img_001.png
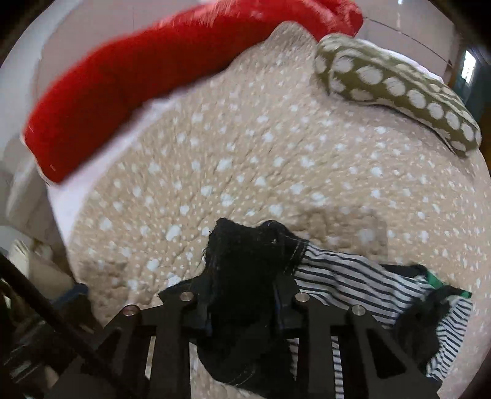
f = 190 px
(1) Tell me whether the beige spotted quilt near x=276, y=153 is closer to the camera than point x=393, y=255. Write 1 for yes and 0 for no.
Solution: 0
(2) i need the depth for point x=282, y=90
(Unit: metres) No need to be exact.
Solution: 0.30 m
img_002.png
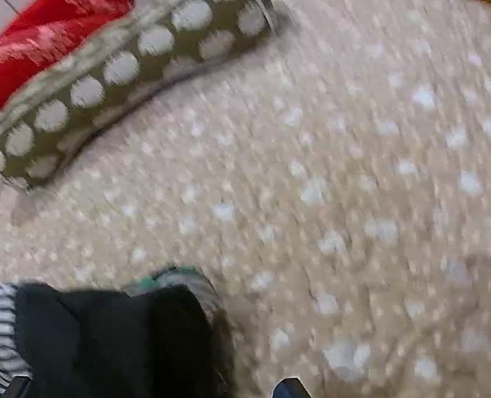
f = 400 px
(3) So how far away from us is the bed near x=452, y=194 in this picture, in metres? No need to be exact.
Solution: 0.17 m
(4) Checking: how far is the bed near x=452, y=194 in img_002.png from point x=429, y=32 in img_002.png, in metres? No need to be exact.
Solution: 0.17 m
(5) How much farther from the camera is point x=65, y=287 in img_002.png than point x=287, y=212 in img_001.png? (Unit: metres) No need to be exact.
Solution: 0.09 m
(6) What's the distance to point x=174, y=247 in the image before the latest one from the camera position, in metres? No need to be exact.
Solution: 0.18 m
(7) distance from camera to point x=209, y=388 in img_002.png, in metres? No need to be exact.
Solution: 0.13 m
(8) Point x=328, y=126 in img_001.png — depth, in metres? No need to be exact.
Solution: 0.24 m
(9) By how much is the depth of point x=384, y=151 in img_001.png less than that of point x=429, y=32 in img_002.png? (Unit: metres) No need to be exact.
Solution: 0.07 m
